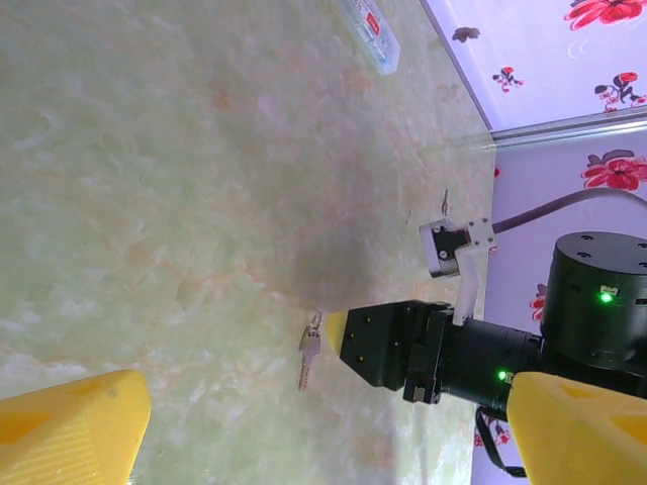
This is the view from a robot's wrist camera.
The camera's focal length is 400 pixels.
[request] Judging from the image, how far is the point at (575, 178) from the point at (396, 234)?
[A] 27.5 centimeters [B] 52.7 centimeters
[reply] [B]
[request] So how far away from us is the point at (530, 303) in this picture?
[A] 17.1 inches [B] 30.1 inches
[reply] [B]
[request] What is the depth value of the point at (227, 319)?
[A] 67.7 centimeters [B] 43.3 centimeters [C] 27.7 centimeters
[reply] [C]
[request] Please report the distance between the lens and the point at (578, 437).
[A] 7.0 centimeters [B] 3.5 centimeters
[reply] [A]
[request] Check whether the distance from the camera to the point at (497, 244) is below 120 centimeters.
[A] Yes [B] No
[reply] [A]
